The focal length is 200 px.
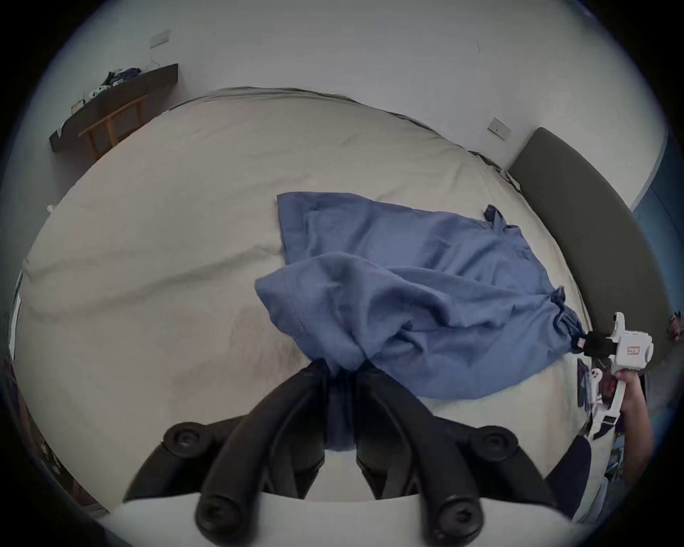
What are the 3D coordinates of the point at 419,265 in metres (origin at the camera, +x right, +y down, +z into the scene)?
(0.096, -0.011, 0.240)

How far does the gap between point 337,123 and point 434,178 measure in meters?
0.341

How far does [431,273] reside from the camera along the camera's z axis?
225 millimetres

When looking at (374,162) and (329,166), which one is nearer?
(329,166)

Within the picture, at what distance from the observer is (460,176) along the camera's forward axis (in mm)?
547

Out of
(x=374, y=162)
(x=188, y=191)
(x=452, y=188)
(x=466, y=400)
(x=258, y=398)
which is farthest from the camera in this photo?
(x=452, y=188)

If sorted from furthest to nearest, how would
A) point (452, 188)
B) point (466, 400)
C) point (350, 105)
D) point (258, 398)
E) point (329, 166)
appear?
point (350, 105) → point (452, 188) → point (329, 166) → point (466, 400) → point (258, 398)

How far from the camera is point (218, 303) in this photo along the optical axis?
0.171 m

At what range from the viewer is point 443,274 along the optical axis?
0.767ft

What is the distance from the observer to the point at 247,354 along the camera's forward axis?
0.511ft

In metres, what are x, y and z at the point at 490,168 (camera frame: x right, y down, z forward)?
(0.896, -0.642, 0.899)

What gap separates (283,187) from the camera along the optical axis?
28.3 cm

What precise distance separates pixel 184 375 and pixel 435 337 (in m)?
0.255

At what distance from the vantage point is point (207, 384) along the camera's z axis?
131mm

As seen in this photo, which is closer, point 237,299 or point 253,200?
point 237,299

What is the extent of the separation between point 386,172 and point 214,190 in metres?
0.333

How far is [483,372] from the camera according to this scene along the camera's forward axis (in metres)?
0.202

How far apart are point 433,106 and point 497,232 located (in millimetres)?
947

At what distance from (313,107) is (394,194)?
577 millimetres

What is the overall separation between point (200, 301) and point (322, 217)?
0.553 ft

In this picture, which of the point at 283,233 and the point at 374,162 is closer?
the point at 283,233

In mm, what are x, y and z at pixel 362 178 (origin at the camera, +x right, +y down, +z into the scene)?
(37, -179, 350)

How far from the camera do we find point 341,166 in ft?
1.174
